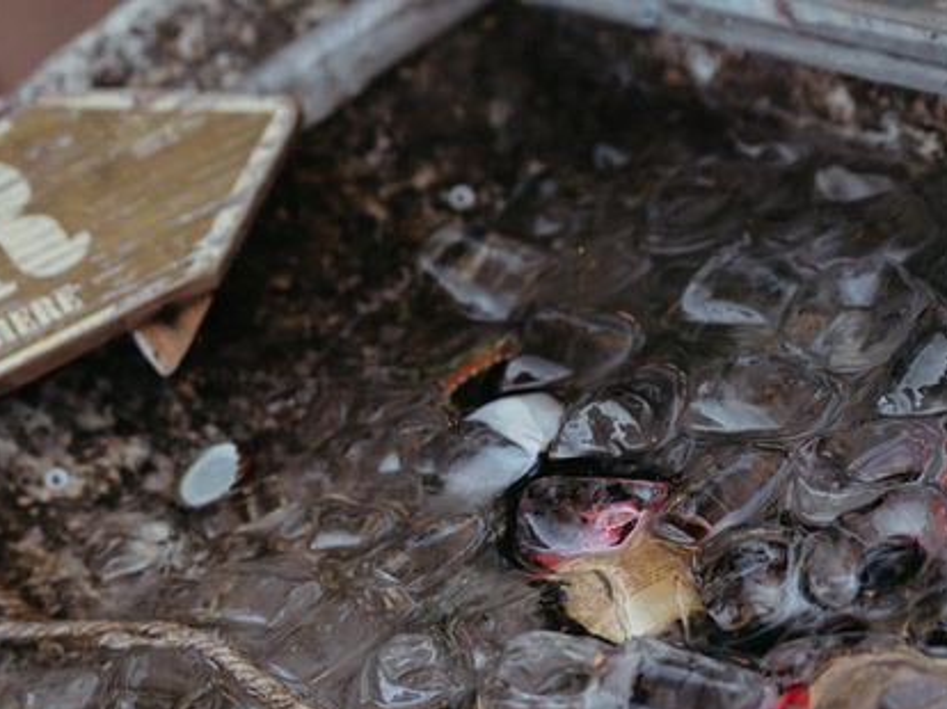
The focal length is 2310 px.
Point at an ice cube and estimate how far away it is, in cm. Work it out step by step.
Position in the image: (673, 696)
Endpoints: (595, 694), (765, 698)
Size in pixels = √((765 - 595)² + (698 - 694)²) = 170 px
Physical size ≈ 4.8 cm
Distance = focal length × physical size / size in pixels = 2310 × 4.8 / 170 = 65.2 cm
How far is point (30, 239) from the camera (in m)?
0.805
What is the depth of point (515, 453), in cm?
74.8
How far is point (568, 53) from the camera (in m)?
0.880
